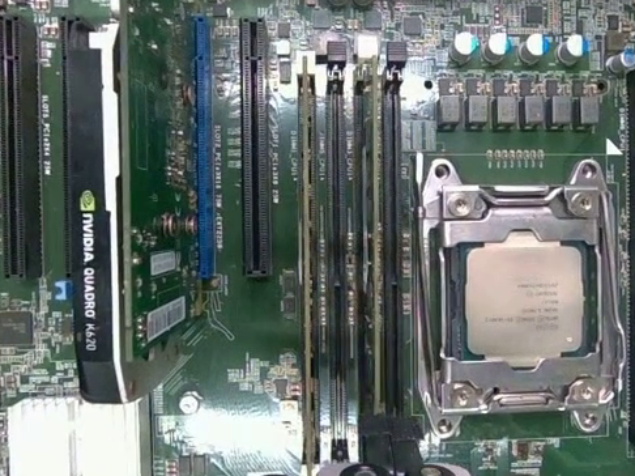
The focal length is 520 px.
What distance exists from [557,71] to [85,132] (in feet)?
0.532

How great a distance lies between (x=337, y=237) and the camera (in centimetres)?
18.8

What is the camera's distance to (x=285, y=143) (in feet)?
0.621

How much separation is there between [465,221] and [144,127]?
0.112 metres

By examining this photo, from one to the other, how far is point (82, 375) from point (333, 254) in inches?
3.64

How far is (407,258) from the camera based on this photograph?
0.188m

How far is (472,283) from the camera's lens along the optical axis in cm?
18.3

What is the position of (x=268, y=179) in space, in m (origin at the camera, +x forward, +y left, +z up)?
(0.188, 0.017, 0.021)

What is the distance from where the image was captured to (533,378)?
0.601 ft

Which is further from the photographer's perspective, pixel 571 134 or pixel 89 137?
pixel 571 134

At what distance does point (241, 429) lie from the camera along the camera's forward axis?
0.625 feet

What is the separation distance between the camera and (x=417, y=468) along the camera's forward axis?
115mm

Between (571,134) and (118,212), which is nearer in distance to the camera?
(118,212)

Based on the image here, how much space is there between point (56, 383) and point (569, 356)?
0.186 m

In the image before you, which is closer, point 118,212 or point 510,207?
point 118,212

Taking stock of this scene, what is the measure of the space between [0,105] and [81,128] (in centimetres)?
8.8

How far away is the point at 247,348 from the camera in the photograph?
0.190 m

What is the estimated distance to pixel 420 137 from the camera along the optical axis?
7.43 inches

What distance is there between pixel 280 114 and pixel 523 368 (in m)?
0.128

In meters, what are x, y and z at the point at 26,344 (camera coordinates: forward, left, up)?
(0.191, 0.103, -0.038)

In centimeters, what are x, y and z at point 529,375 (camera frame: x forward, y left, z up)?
(18.3, -7.7, -5.0)
